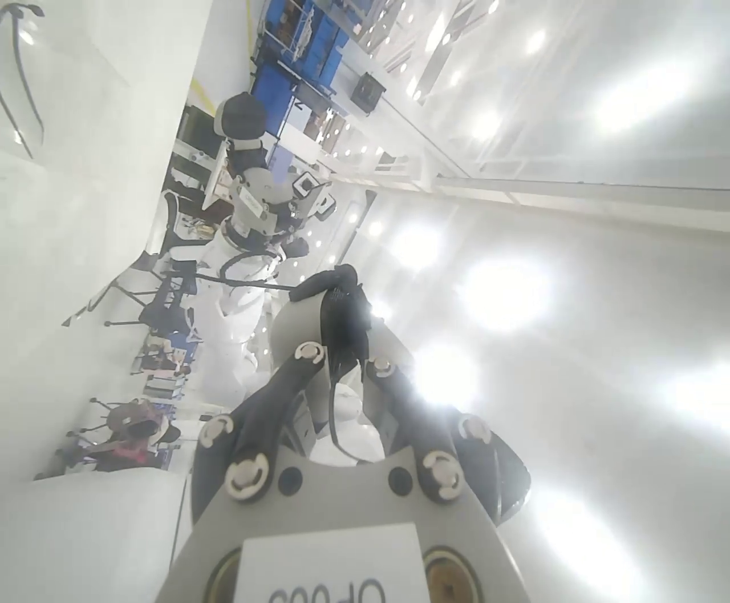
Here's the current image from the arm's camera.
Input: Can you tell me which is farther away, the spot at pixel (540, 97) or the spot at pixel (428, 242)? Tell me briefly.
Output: Farther: the spot at pixel (428, 242)
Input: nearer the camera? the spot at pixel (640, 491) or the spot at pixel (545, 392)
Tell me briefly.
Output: The spot at pixel (640, 491), by the look of it.
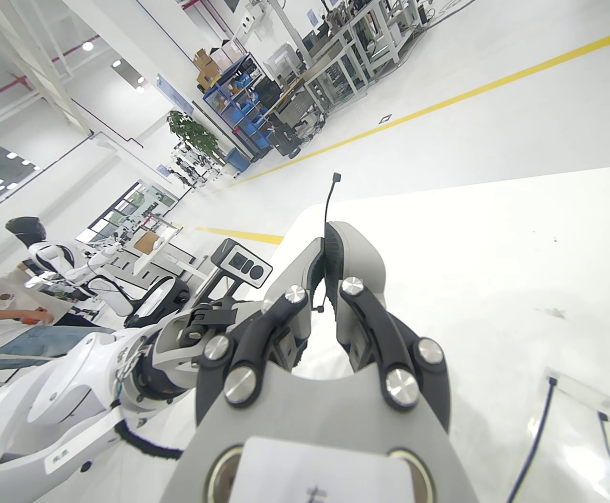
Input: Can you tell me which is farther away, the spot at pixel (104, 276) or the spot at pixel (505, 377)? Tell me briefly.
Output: Farther: the spot at pixel (104, 276)
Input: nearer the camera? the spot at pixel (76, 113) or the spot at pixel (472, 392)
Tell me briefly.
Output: The spot at pixel (472, 392), by the look of it.
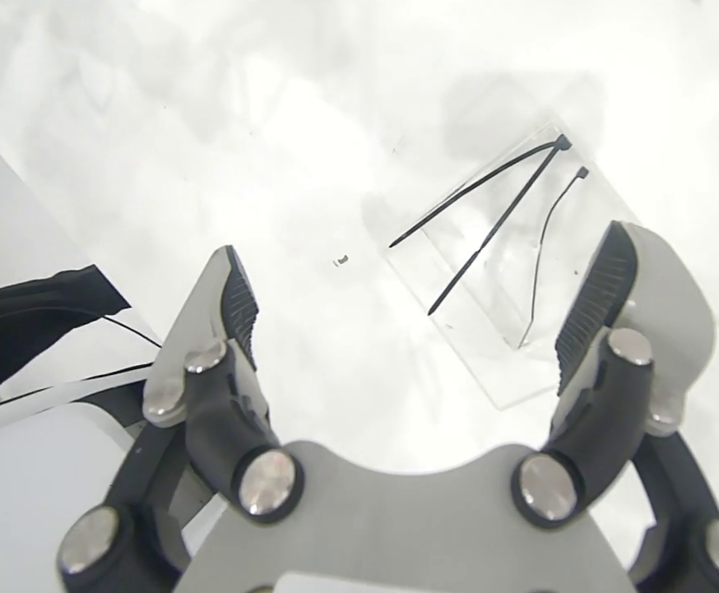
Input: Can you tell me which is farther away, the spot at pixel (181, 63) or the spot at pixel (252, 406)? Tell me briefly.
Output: Farther: the spot at pixel (181, 63)
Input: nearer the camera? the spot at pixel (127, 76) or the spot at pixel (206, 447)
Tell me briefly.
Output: The spot at pixel (206, 447), by the look of it.
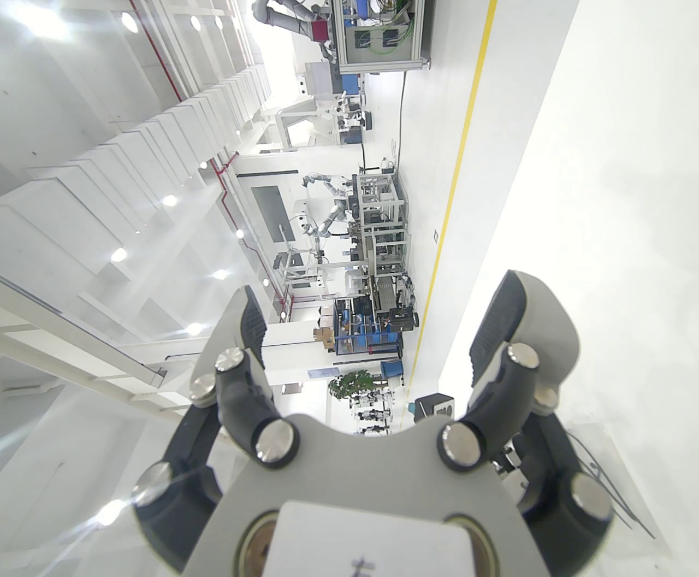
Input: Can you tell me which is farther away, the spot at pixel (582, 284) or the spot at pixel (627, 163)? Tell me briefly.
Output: Farther: the spot at pixel (582, 284)
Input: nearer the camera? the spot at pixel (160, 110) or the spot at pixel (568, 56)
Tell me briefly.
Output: The spot at pixel (568, 56), by the look of it.
